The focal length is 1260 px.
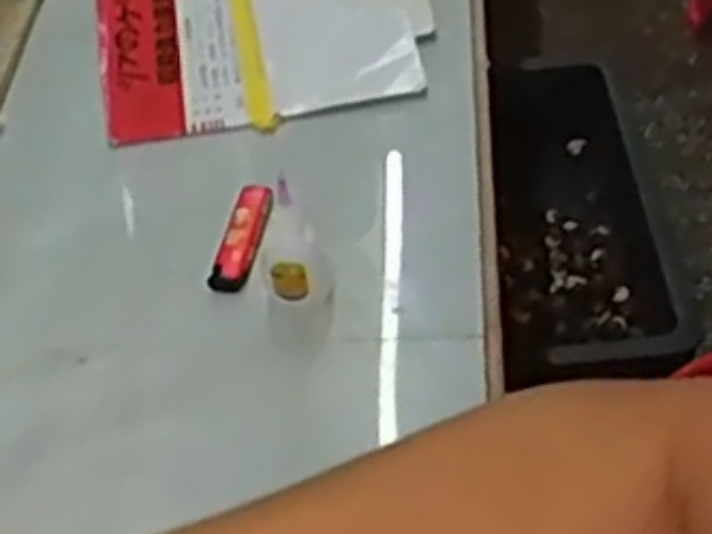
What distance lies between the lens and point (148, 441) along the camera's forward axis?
0.668 m

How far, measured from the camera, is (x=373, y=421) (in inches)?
25.69

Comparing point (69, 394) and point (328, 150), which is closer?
point (69, 394)

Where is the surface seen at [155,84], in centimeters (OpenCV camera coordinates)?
(-13.0, -11.9, 82.2)

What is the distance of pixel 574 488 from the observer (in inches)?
19.24

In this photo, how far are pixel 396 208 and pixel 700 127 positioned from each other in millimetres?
1159

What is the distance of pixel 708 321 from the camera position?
4.989 feet

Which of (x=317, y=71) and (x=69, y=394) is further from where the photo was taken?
(x=317, y=71)

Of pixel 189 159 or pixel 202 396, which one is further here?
pixel 189 159

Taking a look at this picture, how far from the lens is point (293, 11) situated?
2.816 feet

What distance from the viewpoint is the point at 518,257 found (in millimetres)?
1192

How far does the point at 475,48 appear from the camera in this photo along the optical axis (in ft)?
2.736

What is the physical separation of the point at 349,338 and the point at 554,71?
2.220ft

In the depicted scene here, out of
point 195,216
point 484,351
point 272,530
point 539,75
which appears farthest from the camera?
point 539,75

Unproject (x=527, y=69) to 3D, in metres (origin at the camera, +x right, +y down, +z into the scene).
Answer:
(0.177, -0.205, 1.289)

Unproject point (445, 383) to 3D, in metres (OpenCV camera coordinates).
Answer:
(0.047, 0.061, 0.662)

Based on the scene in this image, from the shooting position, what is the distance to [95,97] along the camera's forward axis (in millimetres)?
820

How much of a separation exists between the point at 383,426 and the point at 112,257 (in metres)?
0.189

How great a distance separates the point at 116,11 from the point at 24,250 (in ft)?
0.705

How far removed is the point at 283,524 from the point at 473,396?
0.188m

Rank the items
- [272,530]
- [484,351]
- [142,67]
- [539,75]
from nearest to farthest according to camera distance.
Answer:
[272,530] → [484,351] → [142,67] → [539,75]

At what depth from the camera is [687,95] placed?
73.09 inches

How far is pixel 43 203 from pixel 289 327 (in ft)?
0.614
